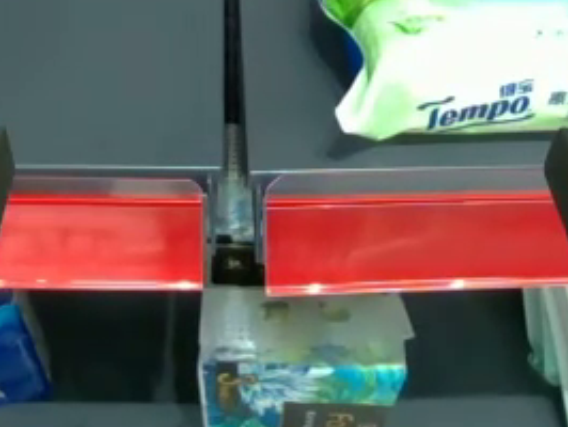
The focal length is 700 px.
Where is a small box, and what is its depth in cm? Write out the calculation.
Location: (302, 355)
Edges: (199, 374), (401, 383)
Span in pixels = √((401 - 199)² + (383 - 374)²) = 202 px
Real span ≈ 13.8 cm
Distance from the camera = focal length × real span / span in pixels = 700 × 13.8 / 202 = 47.8 cm
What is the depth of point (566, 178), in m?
0.119
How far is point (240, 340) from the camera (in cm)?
46.5
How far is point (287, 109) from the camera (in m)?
0.292
